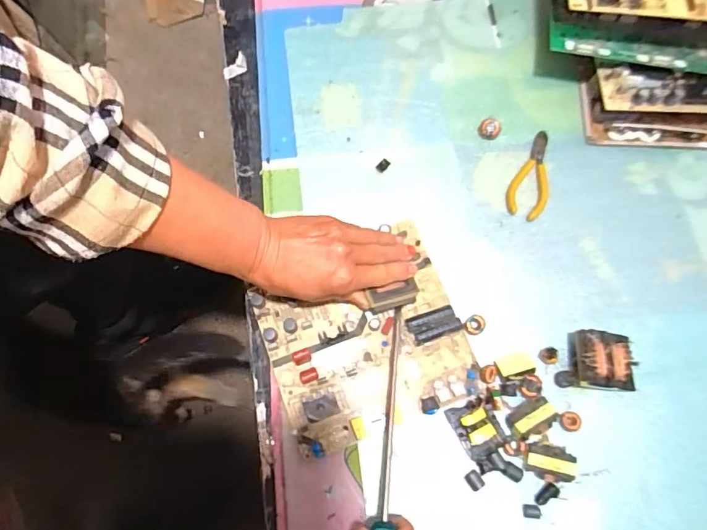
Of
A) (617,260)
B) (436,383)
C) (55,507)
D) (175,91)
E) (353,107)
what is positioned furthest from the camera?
(175,91)

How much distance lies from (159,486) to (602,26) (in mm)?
806

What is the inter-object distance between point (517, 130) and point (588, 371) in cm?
26.8

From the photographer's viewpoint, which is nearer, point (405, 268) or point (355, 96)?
point (405, 268)

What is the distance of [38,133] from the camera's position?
256 mm

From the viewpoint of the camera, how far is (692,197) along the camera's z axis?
0.509 meters

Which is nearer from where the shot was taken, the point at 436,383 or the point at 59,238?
the point at 59,238

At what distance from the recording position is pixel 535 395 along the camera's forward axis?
43.5 cm

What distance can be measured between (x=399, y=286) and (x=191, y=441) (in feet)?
1.521

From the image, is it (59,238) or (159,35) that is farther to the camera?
(159,35)

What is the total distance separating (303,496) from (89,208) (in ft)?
0.960

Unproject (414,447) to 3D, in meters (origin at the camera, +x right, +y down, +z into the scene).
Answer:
(0.054, 0.161, 0.427)

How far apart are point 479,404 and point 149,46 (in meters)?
0.906

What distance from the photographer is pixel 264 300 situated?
0.463 meters

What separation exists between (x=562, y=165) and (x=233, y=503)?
2.050ft

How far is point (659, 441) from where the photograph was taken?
0.431 metres

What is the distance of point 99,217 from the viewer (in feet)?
0.956

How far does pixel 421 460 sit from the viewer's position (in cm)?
42.4

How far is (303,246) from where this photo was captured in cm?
40.6

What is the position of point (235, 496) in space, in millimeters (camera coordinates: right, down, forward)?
(-171, 335, 699)

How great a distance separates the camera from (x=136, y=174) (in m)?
0.300

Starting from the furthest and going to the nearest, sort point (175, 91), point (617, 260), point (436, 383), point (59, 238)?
point (175, 91)
point (617, 260)
point (436, 383)
point (59, 238)

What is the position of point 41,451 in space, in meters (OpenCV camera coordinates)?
(-0.430, 0.257, 0.666)
